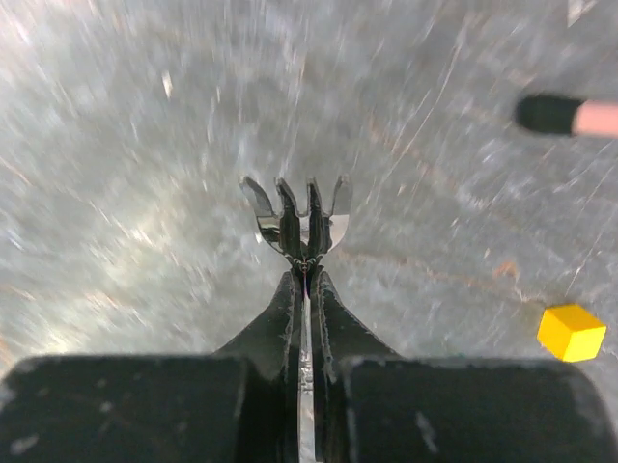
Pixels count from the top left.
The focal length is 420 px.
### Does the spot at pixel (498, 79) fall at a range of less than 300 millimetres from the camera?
Yes.

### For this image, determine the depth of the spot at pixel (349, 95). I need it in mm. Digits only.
186

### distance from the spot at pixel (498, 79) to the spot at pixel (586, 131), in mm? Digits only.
46

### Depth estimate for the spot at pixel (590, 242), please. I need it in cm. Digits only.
25.6

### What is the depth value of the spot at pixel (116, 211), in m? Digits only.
0.186

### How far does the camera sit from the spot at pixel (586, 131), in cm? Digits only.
18.4

